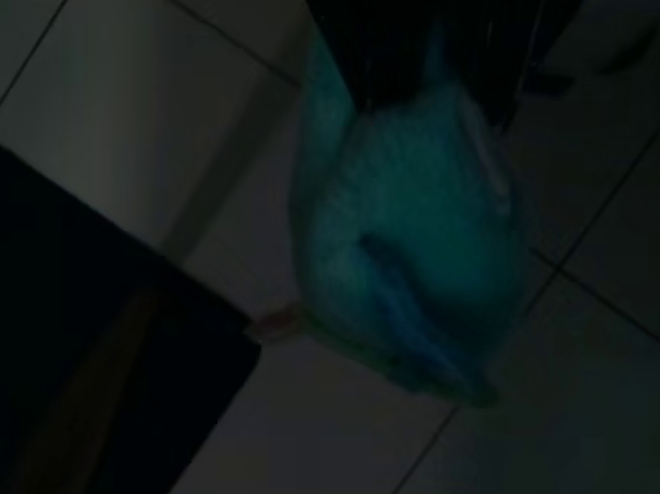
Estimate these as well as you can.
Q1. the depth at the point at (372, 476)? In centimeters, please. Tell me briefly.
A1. From the viewpoint of this photo, the point at (372, 476) is 68.0 centimeters away.

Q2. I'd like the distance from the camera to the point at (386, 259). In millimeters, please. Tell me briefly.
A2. The camera is separated from the point at (386, 259) by 85 millimeters.

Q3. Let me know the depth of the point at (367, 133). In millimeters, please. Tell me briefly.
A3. The point at (367, 133) lies at roughly 85 millimeters from the camera.

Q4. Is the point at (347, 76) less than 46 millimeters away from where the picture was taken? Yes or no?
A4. No

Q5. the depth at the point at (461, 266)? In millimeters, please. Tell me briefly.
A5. The point at (461, 266) has a depth from the camera of 86 millimeters.

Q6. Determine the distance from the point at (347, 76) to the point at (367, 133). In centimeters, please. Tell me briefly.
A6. Measured point to point, the point at (347, 76) and the point at (367, 133) are 0.8 centimeters apart.

